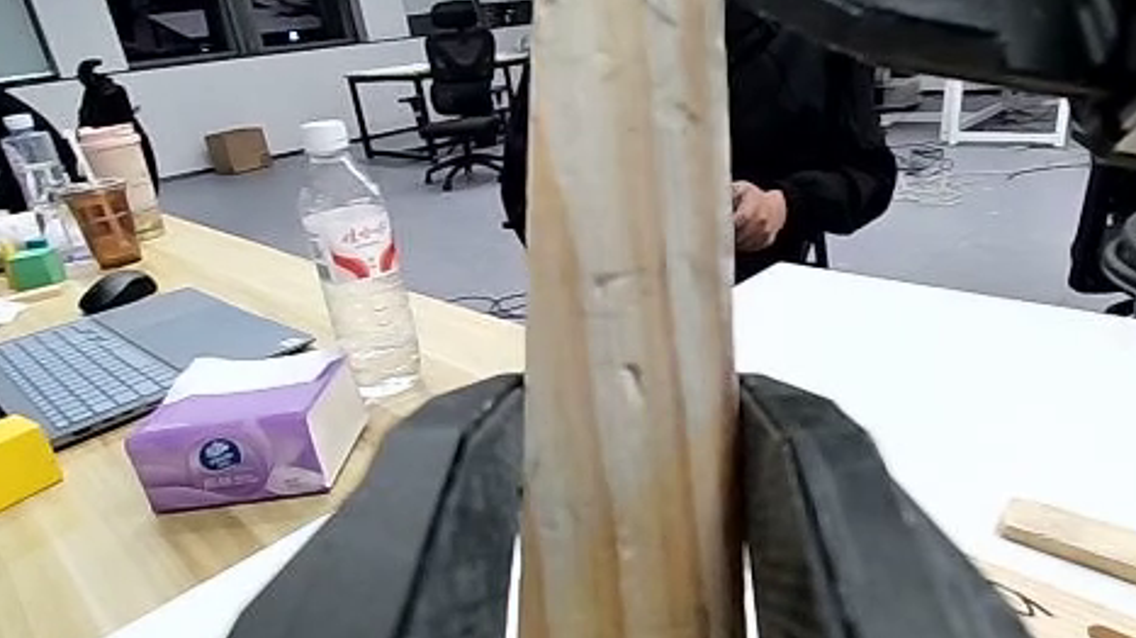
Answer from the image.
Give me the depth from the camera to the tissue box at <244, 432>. Close to 47.2 cm.
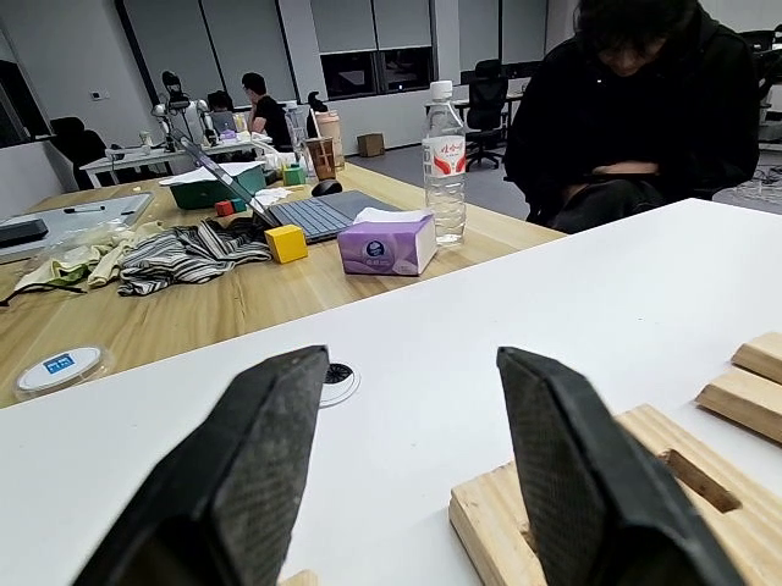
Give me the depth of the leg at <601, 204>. Close to 82.3 cm.
